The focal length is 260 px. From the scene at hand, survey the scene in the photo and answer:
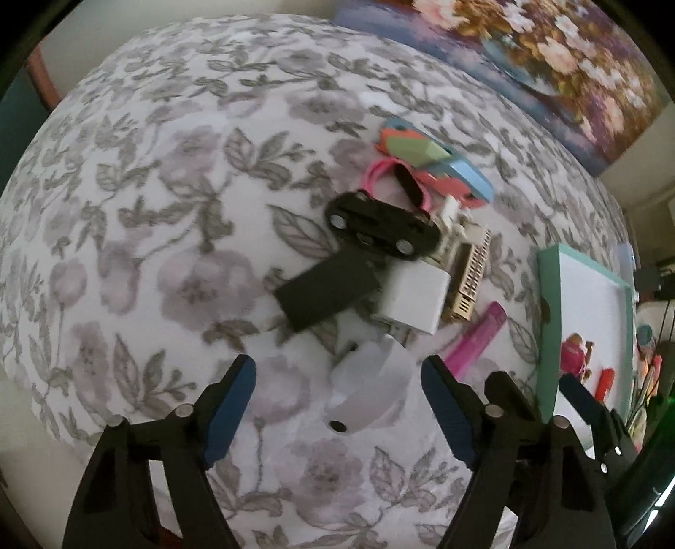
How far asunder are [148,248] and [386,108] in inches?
9.97

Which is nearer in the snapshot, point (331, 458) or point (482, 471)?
point (482, 471)

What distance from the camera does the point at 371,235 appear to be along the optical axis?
150mm

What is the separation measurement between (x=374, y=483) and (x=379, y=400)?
9.2 centimetres

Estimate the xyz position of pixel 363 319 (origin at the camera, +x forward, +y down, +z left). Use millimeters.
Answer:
(171, 20, -18)

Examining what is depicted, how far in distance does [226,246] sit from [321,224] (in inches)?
2.70

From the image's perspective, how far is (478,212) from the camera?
0.671ft

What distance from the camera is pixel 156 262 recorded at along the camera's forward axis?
0.155 metres

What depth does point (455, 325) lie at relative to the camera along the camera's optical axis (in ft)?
0.592

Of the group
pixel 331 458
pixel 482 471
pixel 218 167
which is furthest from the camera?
pixel 218 167

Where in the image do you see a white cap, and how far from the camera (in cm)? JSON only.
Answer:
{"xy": [369, 390], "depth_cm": 11.7}

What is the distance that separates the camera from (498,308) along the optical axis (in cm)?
17.9

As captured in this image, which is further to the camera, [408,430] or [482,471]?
[408,430]

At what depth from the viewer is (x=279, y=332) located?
16.1 cm

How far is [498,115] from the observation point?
0.829 ft

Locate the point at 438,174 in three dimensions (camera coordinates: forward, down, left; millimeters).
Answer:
(160, -82, -72)

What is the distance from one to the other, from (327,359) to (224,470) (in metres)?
0.111

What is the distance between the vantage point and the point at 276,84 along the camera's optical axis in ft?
0.664
